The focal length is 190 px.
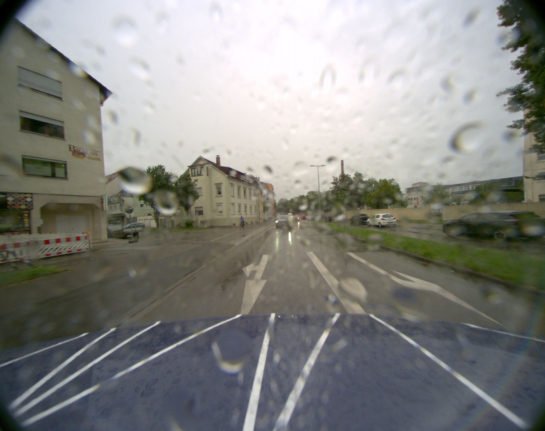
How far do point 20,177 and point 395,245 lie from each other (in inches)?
849

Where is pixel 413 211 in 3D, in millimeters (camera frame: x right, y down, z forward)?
(20125, -839, 27559)

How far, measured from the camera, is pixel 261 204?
169 ft

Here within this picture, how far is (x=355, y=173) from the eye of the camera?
57629mm

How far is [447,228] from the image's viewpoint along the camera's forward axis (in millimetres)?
12545

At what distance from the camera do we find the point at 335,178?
53.7 meters

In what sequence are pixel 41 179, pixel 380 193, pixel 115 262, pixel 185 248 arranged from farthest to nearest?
pixel 380 193 > pixel 41 179 > pixel 185 248 > pixel 115 262

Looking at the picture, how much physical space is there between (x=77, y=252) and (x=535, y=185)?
64355 mm

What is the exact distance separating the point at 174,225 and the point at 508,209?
156 ft

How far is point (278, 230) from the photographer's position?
20453 mm

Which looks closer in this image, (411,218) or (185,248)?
(185,248)

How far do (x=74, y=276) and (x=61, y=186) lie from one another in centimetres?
1221

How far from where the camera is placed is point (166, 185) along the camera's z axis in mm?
32242

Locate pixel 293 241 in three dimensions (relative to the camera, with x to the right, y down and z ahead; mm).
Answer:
(1240, 1471, 11900)

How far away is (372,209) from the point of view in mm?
36667

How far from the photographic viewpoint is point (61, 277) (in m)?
5.65

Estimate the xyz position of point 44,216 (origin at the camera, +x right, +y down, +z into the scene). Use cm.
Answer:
(-1638, -6, 1371)

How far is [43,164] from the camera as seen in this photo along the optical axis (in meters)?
14.1

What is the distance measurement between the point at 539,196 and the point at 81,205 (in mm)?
66768

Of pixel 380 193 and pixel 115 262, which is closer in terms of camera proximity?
pixel 115 262

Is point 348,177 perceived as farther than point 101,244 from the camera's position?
Yes

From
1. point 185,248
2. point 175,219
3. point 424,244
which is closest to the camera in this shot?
point 424,244

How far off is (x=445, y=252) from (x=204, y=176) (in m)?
33.4
